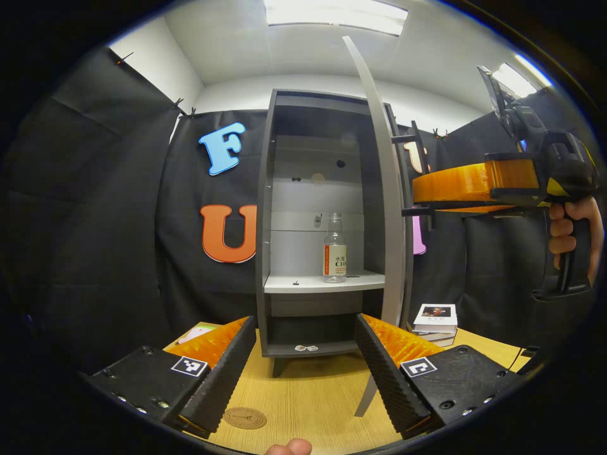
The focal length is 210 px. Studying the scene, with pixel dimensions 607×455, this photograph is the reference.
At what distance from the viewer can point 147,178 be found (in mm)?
731

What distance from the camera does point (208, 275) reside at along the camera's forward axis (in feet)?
2.706

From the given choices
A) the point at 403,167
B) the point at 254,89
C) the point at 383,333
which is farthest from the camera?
the point at 254,89

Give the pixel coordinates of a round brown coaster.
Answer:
[245,418]

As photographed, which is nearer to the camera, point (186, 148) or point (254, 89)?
point (186, 148)

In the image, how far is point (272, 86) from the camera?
4.537 feet

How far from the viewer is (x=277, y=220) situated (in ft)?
2.289

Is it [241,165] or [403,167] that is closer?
[403,167]

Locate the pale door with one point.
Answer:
(389,208)

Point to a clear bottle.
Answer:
[334,248]

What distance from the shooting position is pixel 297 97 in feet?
1.599

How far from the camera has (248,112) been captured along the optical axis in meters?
0.976

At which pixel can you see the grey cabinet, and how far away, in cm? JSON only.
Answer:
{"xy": [288, 208], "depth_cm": 70.4}

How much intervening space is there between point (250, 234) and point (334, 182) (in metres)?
0.427

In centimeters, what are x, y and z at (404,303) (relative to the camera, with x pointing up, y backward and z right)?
(-20.8, -41.4, 24.3)

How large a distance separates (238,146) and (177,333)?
3.844ft

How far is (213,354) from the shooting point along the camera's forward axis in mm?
84

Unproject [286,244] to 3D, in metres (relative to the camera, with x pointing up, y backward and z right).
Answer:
(-0.066, -0.701, -0.059)

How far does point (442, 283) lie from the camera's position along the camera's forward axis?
909 mm

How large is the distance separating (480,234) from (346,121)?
100.1 cm

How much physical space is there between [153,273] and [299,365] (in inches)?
30.76
